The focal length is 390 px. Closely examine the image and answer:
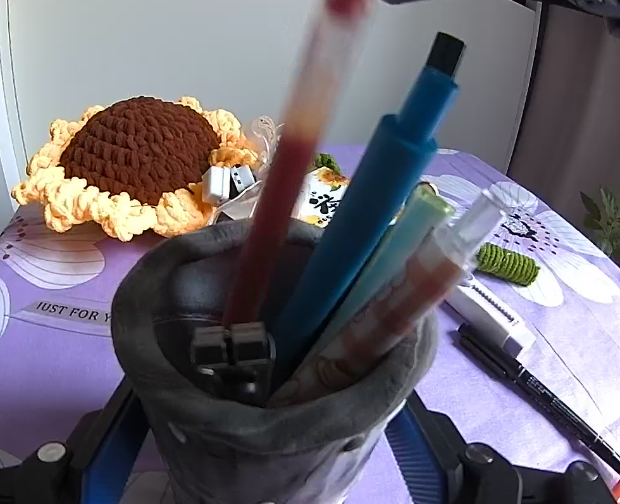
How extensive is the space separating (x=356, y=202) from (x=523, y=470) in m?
0.07

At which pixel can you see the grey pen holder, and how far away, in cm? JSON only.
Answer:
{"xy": [269, 432], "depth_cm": 5.7}

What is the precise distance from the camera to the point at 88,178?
23.5 centimetres

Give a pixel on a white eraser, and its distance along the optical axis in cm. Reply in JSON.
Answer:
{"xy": [491, 315], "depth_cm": 21.7}

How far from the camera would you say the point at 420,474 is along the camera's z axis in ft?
0.26

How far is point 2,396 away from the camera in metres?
0.14

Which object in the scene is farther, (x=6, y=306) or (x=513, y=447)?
(x=6, y=306)

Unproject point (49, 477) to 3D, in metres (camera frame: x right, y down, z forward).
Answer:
(-0.052, 0.045, 0.055)

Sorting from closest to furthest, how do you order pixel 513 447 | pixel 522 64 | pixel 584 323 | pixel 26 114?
pixel 513 447
pixel 584 323
pixel 26 114
pixel 522 64

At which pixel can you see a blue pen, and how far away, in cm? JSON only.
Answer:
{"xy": [358, 235], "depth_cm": 6.9}

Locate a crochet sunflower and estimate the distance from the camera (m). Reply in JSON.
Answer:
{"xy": [136, 159], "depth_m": 0.240}

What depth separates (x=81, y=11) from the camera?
423 mm

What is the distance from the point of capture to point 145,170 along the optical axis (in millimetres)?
242

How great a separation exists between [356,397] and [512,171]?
1.03 meters

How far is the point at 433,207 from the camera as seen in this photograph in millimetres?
73

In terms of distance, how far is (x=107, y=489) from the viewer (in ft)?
0.22

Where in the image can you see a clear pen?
(434, 273)

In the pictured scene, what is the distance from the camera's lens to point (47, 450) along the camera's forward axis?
0.06 metres

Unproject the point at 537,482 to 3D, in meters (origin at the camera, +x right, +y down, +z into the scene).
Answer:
(0.054, 0.051, 0.066)

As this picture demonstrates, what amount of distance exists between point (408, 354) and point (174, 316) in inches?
2.20

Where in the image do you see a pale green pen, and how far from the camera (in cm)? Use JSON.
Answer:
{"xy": [396, 254], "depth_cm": 7.3}

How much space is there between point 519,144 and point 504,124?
10.0 cm

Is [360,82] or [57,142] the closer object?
[57,142]
